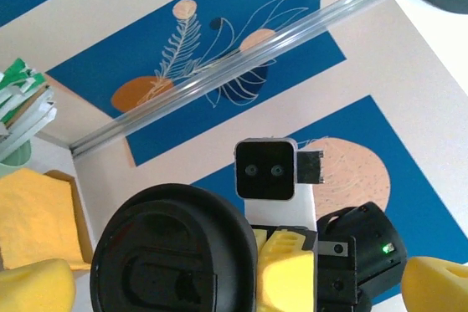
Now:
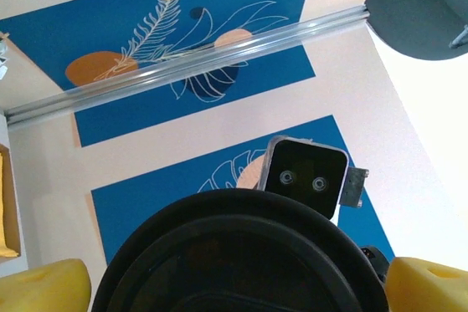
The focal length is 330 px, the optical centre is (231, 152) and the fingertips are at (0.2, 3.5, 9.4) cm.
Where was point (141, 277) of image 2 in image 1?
[102, 250]
